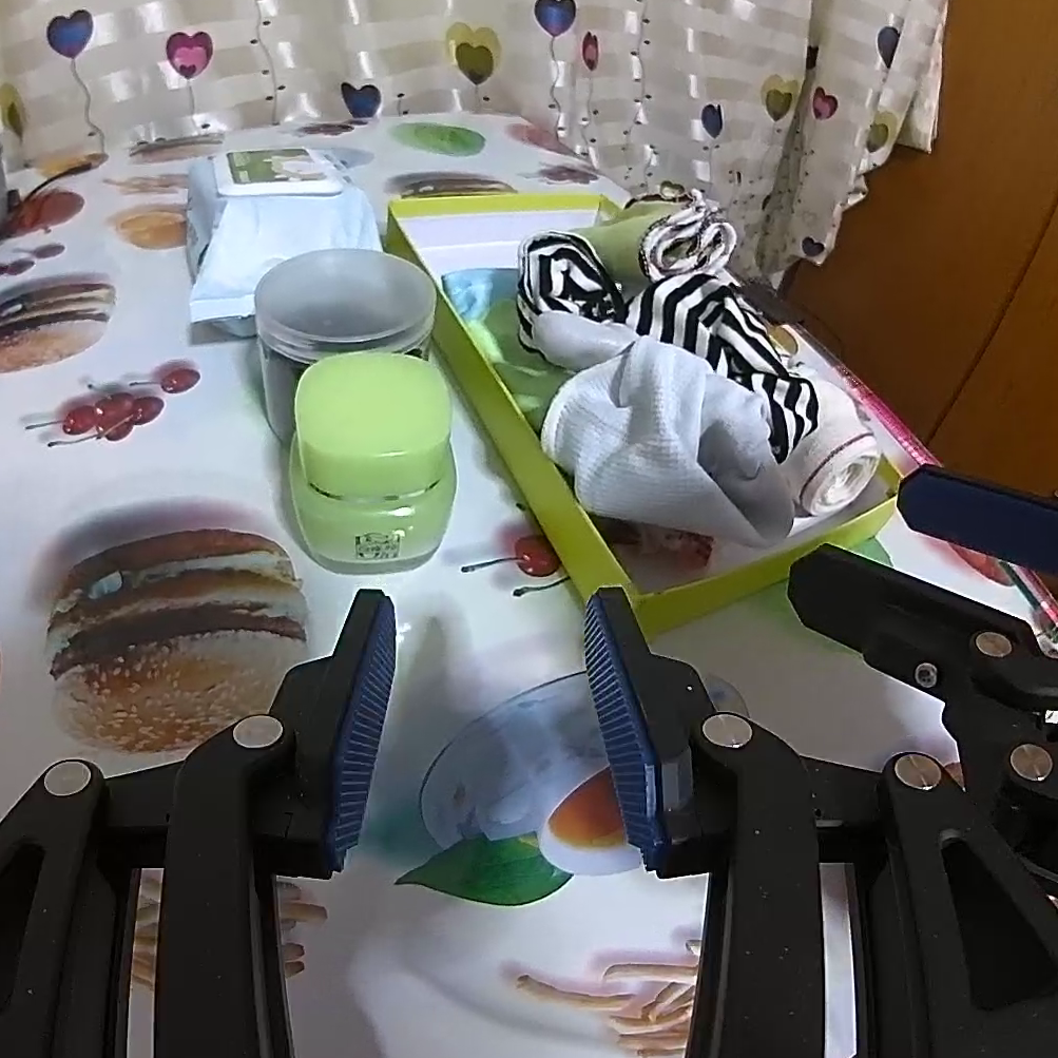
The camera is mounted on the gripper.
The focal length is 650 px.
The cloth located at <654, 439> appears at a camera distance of 0.19 metres.
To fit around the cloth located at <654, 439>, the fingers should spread 0.07 metres.
